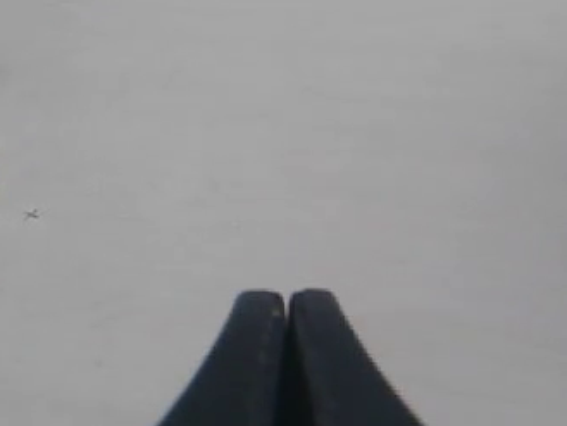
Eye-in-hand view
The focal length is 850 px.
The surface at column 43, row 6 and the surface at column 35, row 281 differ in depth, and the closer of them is the surface at column 35, row 281.
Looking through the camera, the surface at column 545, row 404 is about 0.343 m away.
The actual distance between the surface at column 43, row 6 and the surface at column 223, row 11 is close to 0.134 m.
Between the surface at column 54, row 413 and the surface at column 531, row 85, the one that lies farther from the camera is the surface at column 531, row 85.
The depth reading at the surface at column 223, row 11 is 0.547 m.
